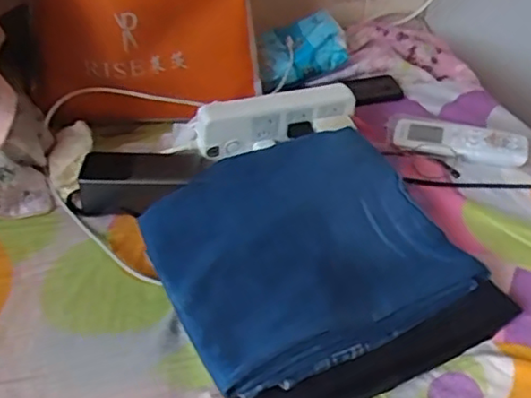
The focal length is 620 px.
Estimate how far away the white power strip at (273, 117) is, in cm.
71.8
